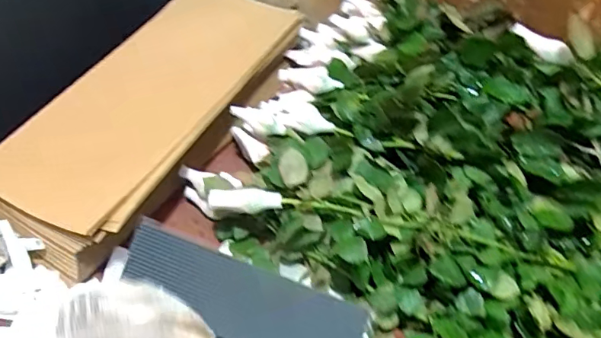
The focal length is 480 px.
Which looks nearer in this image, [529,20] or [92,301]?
[92,301]

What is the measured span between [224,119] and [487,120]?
37.9 centimetres

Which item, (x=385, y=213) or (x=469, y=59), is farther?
(x=469, y=59)

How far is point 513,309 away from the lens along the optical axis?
557 millimetres

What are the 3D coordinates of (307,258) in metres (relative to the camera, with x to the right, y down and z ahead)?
(0.008, 0.113, 0.617)

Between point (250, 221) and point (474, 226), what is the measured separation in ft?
0.93

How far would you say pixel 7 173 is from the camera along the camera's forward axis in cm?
77.8

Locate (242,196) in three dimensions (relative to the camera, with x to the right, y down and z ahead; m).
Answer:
(-0.072, 0.033, 0.591)

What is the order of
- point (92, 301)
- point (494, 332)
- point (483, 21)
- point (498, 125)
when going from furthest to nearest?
1. point (483, 21)
2. point (498, 125)
3. point (494, 332)
4. point (92, 301)

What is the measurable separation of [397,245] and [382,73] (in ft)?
0.97

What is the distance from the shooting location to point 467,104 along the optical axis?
709mm

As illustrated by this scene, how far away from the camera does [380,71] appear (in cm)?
76.2

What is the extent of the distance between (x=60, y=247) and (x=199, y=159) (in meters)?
0.23

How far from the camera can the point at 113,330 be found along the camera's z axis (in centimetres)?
29.0

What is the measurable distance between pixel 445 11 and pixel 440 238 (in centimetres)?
40.4

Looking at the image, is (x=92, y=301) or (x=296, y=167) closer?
(x=92, y=301)

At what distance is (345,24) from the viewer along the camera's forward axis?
85.5 cm

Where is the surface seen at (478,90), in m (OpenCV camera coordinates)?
(0.257, -0.115, 0.720)

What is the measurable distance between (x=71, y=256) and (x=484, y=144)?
0.56 meters

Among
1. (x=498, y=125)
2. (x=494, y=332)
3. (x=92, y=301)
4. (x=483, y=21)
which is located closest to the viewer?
(x=92, y=301)

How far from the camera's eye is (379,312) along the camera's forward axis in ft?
1.91

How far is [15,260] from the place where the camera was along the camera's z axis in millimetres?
600

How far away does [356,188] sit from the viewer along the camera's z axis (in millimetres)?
656
